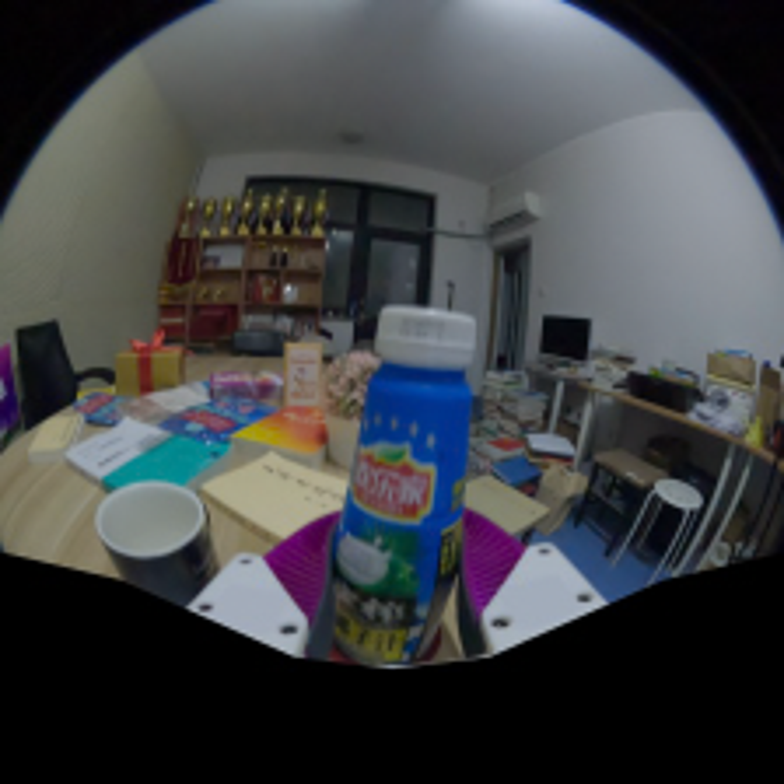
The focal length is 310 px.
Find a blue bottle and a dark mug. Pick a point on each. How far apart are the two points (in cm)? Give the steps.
Blue bottle: at (397, 537), depth ≈ 9.7 cm
Dark mug: at (155, 533), depth ≈ 14.4 cm
Gap in the image plane ≈ 17.6 cm
Depth gap = 14.4 − 9.7 = 4.7 cm
Distance = √(gap in the image plane² + depth gap²) = √(17.6² + 4.7²) = 18.2 cm
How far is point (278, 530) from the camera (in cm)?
25.8
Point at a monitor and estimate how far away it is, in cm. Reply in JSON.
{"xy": [561, 337], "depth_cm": 241.2}
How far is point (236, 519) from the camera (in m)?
0.271
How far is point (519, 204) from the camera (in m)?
2.631
